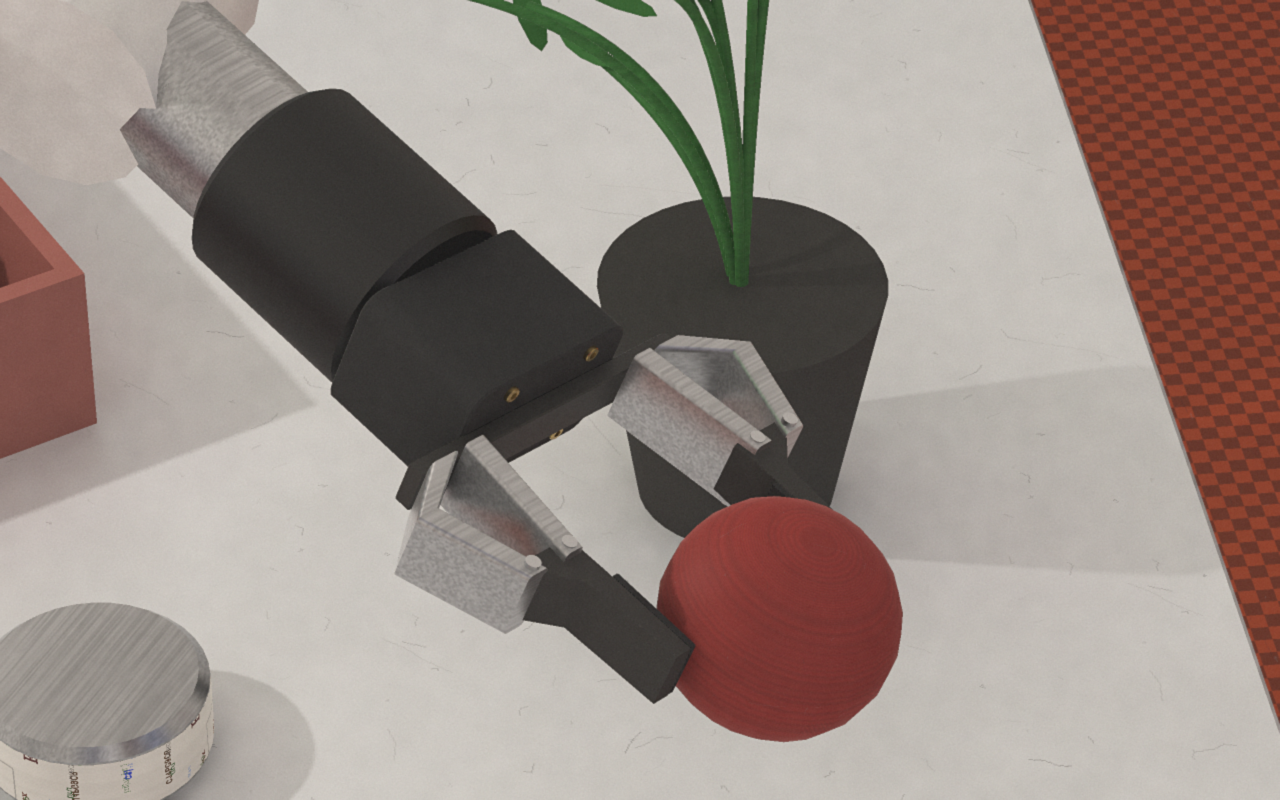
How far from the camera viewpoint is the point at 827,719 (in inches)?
47.26

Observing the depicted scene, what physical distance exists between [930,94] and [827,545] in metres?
0.775

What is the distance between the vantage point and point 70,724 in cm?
158.0

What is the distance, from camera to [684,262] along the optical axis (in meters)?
1.689

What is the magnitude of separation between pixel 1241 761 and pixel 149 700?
397mm

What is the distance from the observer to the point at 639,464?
171.0 centimetres

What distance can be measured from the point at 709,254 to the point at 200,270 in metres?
0.258

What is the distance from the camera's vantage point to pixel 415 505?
3.964 feet

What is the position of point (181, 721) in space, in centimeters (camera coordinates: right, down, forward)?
(-16.3, 11.5, 158.6)

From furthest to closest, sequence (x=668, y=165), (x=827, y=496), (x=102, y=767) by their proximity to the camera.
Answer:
(x=668, y=165) > (x=827, y=496) > (x=102, y=767)

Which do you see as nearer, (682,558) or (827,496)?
(682,558)

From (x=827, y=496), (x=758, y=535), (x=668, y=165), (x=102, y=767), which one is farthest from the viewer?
(x=668, y=165)

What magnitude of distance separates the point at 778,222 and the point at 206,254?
1.547 feet

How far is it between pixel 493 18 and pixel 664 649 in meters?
0.840

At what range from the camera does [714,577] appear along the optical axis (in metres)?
1.192

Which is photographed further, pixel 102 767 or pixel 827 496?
pixel 827 496

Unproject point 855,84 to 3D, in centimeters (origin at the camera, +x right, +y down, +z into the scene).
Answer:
(9.5, -13.9, 195.4)

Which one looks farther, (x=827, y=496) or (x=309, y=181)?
(x=827, y=496)

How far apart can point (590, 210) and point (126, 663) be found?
1.196 ft

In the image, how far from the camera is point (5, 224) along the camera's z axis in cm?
175.4

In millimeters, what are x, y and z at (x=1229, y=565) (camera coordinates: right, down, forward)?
(365, 103, 2755)

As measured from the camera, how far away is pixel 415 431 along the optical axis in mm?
1237

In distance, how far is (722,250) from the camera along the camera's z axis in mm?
1678
